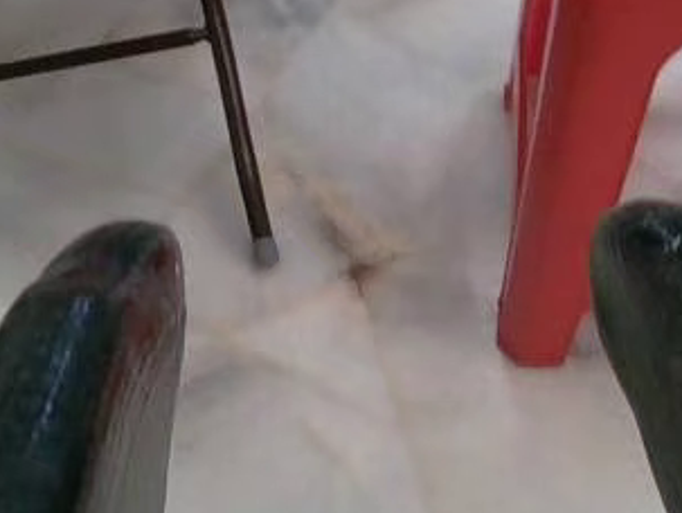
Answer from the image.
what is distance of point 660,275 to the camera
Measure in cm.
8.4

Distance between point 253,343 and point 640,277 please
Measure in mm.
779

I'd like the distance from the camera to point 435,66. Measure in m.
0.962

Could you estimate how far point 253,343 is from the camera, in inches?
33.7

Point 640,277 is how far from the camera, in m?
0.089

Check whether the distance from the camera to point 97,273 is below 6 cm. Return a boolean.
False

